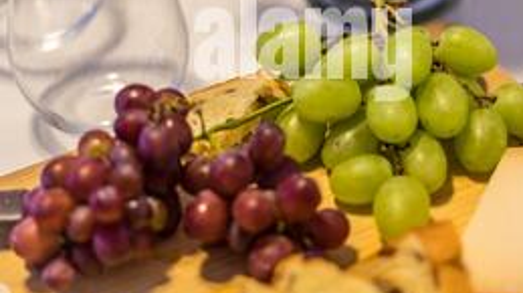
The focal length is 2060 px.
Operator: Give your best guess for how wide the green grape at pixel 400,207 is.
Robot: 27 mm
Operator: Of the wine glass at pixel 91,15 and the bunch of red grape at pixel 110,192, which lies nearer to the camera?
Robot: the bunch of red grape
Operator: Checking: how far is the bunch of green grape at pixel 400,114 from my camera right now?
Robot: 966 mm
